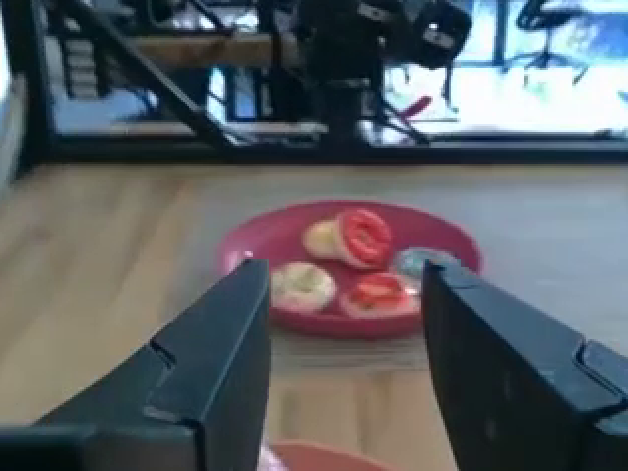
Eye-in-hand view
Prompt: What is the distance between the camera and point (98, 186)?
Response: Roughly 69.1 centimeters

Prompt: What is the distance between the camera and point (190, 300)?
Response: Roughly 47.6 centimeters

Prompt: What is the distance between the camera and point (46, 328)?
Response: Roughly 44.4 centimeters

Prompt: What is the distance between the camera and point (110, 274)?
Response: Roughly 51.2 centimeters

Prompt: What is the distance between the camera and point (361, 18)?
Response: Roughly 55.5 centimeters

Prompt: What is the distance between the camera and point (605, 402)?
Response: Roughly 6.3 centimeters

